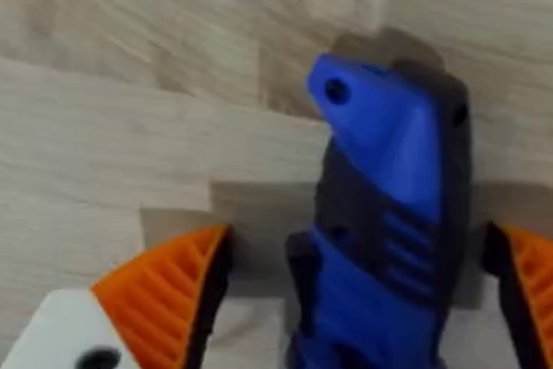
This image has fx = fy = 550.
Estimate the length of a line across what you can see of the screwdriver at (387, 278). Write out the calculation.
Actual size ≈ 6.0 cm
Edges: (290, 265), (455, 287)
Apparent size = √((455 − 290)² + (287 − 265)²) = 166 px
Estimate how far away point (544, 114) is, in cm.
18.3
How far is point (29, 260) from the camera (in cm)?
21.3
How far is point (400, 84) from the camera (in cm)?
18.0
